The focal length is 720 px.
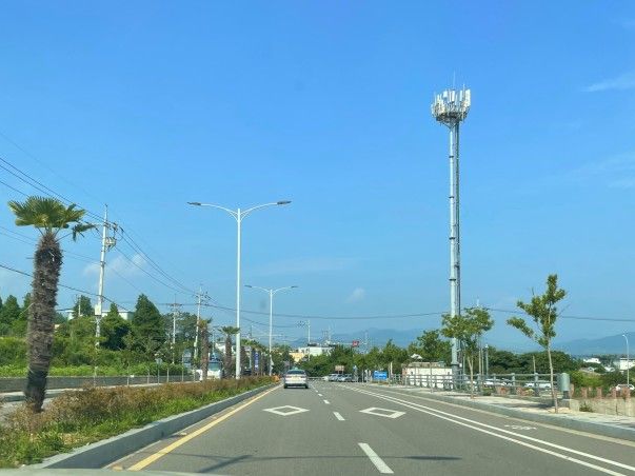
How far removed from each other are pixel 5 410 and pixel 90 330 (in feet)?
159

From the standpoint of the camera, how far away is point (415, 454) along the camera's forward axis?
524 inches

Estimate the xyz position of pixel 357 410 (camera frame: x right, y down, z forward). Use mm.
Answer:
(1475, 6352, 26590)

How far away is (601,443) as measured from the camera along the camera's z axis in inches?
633

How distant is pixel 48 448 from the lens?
9.68m

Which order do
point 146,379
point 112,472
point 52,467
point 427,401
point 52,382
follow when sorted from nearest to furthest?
point 112,472 → point 52,467 → point 427,401 → point 52,382 → point 146,379

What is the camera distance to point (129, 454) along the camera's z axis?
39.0ft

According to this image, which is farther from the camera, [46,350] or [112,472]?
[46,350]

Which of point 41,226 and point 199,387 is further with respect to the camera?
point 199,387

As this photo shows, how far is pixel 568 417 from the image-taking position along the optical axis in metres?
21.2

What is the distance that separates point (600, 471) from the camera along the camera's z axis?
11.6 m

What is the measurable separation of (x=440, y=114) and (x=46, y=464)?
59.0m

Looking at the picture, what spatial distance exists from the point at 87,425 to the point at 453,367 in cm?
4371

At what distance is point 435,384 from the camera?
181 feet

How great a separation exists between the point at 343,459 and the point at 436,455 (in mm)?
1925

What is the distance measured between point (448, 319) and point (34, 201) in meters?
31.3

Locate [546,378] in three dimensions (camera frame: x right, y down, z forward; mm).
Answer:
(12473, 7676, 39519)

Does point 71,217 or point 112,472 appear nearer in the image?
point 112,472

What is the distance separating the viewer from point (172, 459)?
1156 cm

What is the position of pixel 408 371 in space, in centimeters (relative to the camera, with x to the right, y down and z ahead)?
(955, 1405, 7610)

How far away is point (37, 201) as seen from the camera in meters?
16.3

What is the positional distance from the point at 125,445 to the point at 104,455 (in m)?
1.32

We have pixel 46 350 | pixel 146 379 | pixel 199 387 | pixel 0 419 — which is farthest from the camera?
pixel 146 379
